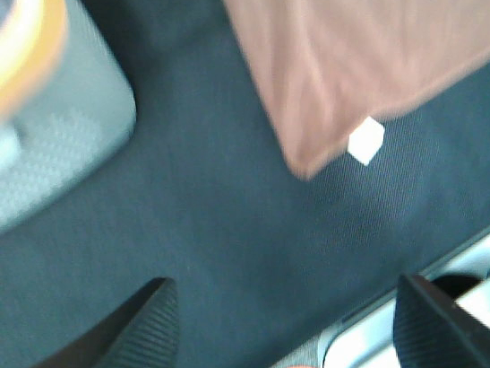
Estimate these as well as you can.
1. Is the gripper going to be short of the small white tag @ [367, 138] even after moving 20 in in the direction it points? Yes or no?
no
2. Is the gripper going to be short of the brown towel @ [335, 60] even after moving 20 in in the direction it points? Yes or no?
no
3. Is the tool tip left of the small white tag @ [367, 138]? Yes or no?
yes
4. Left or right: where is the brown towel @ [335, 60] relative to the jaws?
Pretty sure it's right.
